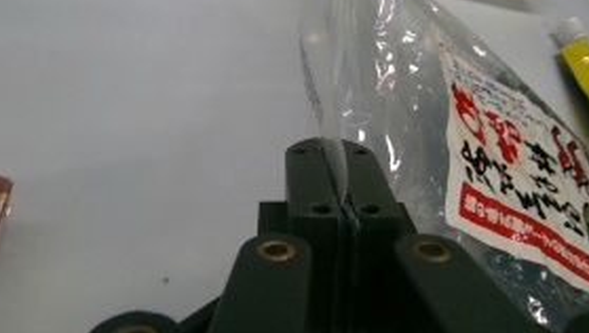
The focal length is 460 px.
Is pixel <131, 9> more in the foreground than pixel <98, 161>? Reply YES or NO.
Answer: NO.
Let me know the depth of pixel <199, 199>. No need to be exact. Don't use digits.
Answer: Fourteen centimetres.
Range to pixel <5, 28>? No need to be exact. Don't use digits.
Answer: Thirteen centimetres.
In terms of depth, which comes first from the camera: pixel <9, 262> or pixel <32, 60>?
Answer: Pixel <9, 262>.
what depth is pixel <74, 140> at
No need to be exact. Don't use digits.
Answer: Thirteen centimetres.
Give the 3D distance separating pixel <9, 262> and pixel <32, 60>. No need to be exact. Don't use digits.
Answer: Six centimetres.
How far are pixel <74, 140> and pixel <131, 9> from each other? No need to be exact. Don't use digits.
Answer: Six centimetres.
